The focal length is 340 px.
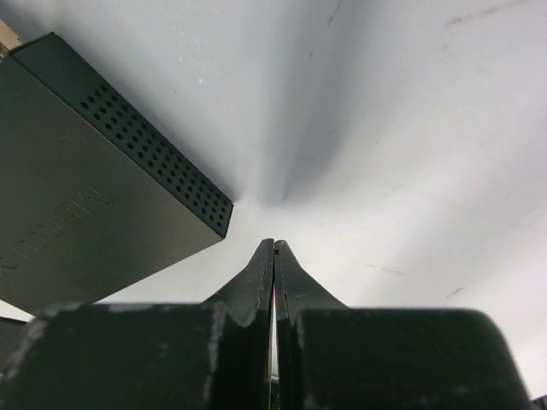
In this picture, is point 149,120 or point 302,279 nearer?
point 302,279

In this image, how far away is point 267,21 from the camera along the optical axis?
118mm

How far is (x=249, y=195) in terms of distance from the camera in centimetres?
17.2

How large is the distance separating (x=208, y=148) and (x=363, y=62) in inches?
2.97

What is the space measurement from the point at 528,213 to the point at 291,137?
12.7cm

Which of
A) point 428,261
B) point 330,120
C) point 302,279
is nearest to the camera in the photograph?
point 302,279

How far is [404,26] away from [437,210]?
0.092m

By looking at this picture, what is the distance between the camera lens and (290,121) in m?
0.143

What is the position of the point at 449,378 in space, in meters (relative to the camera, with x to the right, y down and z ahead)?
(0.016, 0.016, 0.030)

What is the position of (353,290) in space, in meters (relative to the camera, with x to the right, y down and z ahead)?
(0.052, 0.056, 0.218)

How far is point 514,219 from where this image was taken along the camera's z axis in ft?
0.560

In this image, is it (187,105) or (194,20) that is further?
(187,105)

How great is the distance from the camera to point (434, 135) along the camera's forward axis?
143mm

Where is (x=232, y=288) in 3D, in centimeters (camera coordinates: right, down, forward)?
(-1.1, 2.2, 9.0)

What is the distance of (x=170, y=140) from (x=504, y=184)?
0.157m

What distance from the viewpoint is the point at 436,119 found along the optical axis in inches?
5.43

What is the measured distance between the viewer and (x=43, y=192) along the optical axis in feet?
0.458

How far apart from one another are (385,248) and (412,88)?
9.3 cm

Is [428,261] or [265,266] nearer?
[265,266]

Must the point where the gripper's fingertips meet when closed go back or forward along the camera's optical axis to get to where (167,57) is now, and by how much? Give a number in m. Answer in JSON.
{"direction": "back", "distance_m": 0.020}

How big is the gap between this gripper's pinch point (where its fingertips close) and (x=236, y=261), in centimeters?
6.5

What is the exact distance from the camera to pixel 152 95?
14.1 centimetres

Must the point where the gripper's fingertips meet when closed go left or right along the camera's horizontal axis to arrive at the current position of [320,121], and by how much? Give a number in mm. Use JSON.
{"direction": "right", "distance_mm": 21}

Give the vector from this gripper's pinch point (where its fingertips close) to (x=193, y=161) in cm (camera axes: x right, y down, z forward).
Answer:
(-3.7, -3.7, 1.1)

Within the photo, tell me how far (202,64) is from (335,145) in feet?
0.211

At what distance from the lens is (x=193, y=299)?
238mm

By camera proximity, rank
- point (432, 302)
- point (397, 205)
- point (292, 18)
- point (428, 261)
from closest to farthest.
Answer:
1. point (292, 18)
2. point (397, 205)
3. point (428, 261)
4. point (432, 302)
